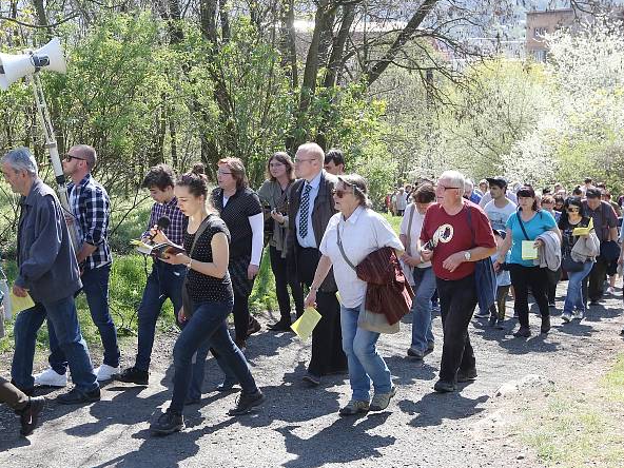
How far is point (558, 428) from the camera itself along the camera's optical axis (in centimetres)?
579

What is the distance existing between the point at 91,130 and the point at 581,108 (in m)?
26.1

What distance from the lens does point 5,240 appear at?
11.5 meters

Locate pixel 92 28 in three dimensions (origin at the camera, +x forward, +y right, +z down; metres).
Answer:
(12.00, -3.09, -2.89)

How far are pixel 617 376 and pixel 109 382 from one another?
15.0 ft

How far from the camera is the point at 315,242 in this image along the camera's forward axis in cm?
800

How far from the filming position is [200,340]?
6.08m

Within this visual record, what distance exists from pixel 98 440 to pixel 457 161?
38.1 m

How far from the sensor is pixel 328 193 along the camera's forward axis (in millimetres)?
7840

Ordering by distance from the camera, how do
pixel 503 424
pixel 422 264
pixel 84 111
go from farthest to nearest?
pixel 84 111, pixel 422 264, pixel 503 424

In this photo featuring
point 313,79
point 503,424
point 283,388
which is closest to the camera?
point 503,424

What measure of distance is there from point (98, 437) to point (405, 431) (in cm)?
222

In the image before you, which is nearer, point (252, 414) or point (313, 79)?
point (252, 414)

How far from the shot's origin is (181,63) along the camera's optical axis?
509 inches

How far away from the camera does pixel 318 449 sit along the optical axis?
5.93 metres

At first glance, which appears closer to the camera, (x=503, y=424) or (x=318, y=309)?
(x=503, y=424)

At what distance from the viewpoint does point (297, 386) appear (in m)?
7.60

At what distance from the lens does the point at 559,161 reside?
31194mm

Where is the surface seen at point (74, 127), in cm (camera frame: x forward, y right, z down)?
(1131, -316, -142)

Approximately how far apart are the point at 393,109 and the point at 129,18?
78.8 ft

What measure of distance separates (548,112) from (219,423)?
1335 inches

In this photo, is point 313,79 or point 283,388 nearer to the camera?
point 283,388

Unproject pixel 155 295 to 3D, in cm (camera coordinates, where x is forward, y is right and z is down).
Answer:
(733, -134, 53)
